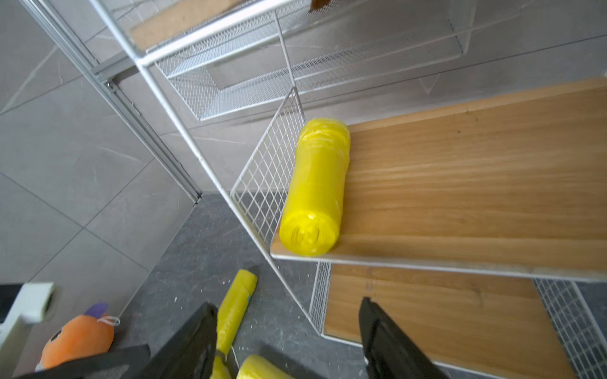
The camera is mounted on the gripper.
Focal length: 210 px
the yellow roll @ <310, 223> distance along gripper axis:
2.6 inches
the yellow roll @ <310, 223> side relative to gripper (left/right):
right
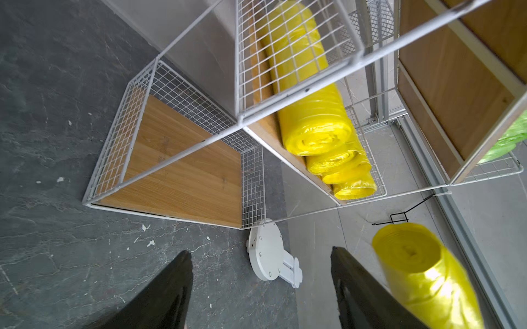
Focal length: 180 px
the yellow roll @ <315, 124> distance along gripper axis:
2.4 inches
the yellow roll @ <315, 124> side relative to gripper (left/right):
right
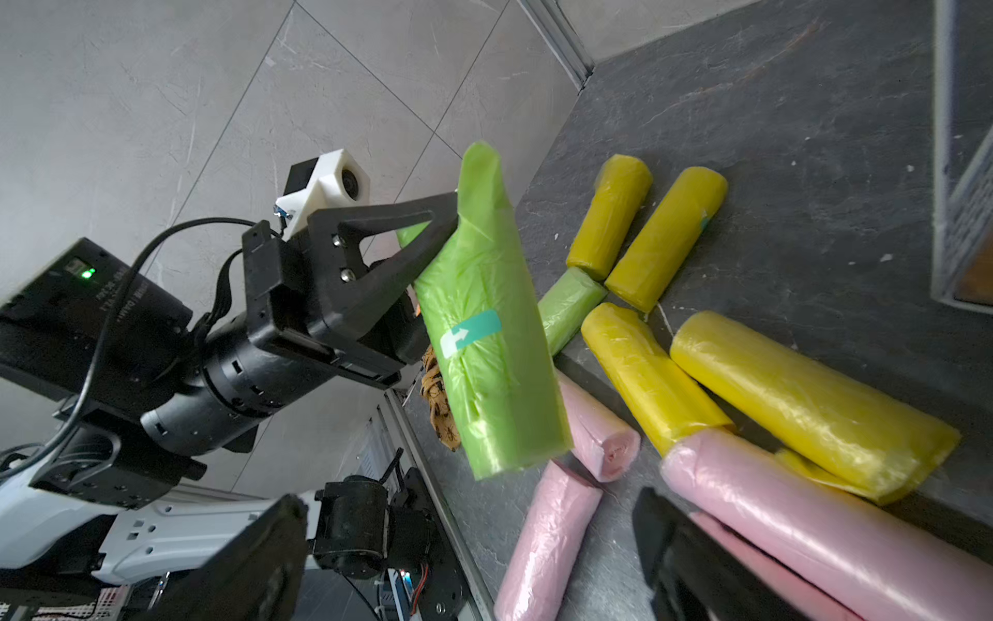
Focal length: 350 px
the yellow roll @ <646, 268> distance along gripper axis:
10.1 inches
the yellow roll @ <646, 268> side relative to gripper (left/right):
right
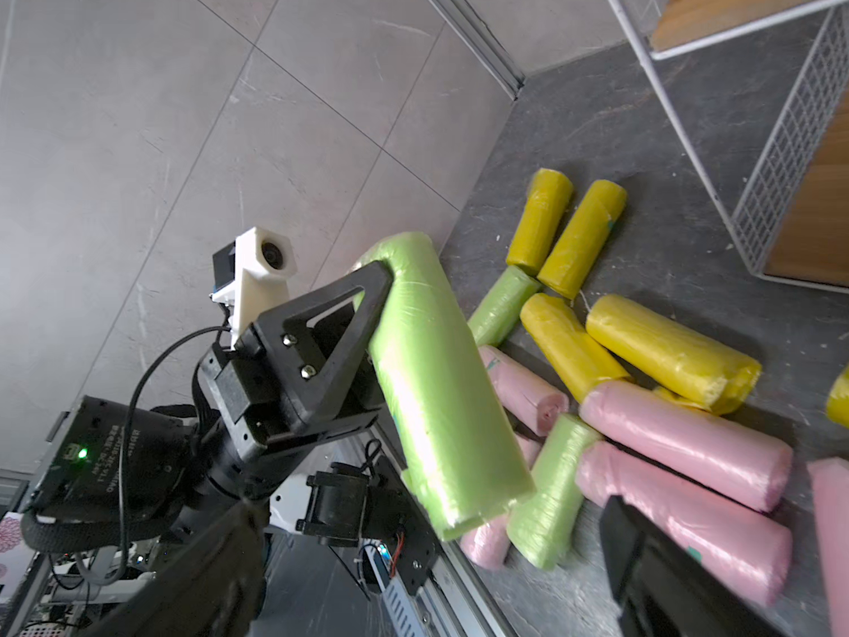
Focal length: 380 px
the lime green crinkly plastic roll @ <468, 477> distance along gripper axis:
1.5 inches
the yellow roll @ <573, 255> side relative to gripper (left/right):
right
